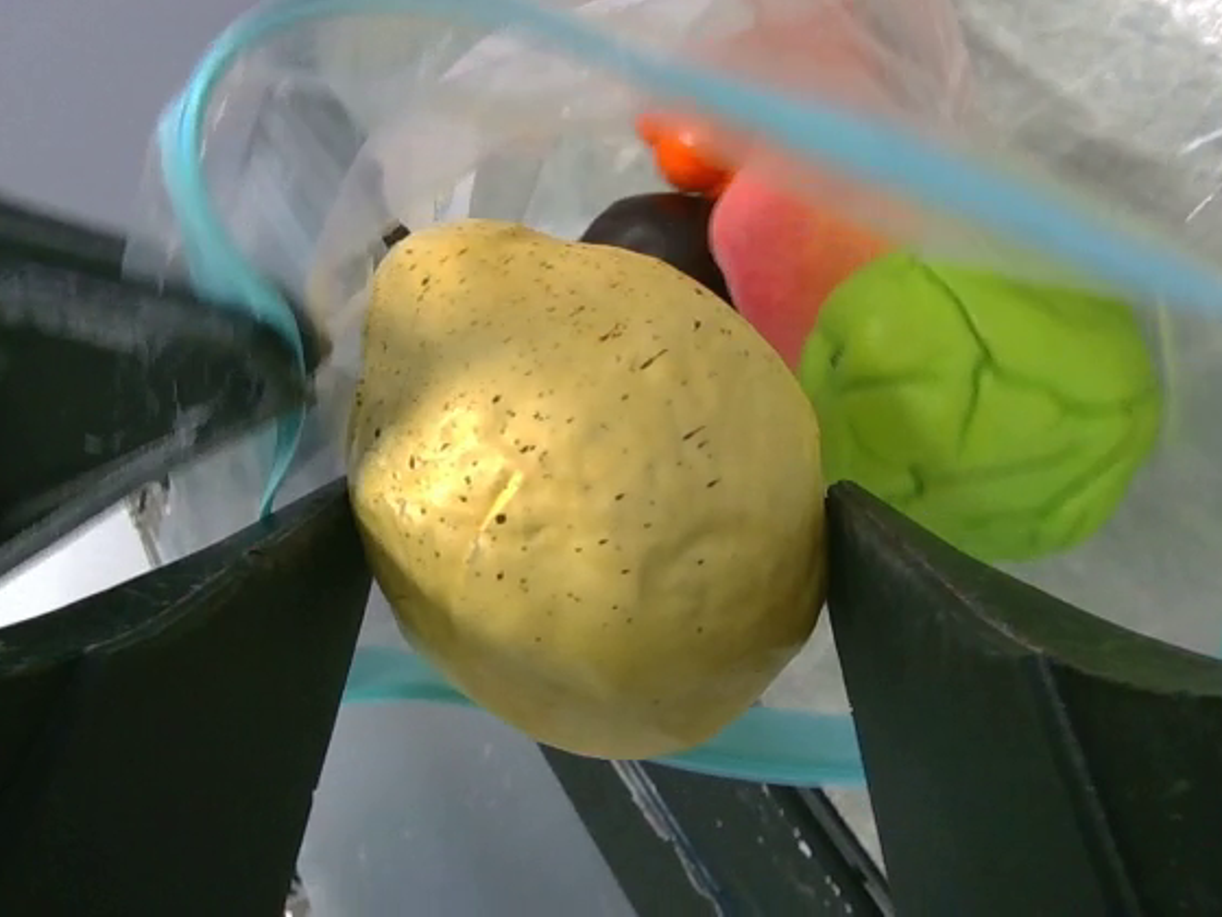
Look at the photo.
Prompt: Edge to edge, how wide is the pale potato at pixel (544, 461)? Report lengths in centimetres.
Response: 7.1 centimetres

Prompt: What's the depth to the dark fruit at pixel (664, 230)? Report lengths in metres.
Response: 0.281 metres

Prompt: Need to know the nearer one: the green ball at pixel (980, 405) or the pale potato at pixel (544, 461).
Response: the pale potato

